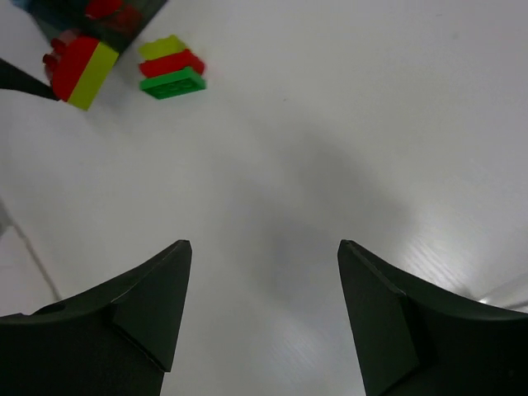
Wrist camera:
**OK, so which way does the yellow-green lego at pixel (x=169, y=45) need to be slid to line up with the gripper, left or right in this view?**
Right

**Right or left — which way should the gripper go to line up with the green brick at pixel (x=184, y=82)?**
Left

